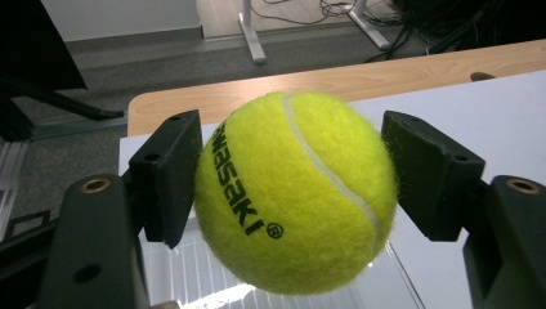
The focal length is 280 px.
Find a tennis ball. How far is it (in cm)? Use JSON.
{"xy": [296, 183], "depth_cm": 7.8}
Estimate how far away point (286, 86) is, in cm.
41.7
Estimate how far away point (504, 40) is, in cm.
126.9
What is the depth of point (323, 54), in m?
1.643
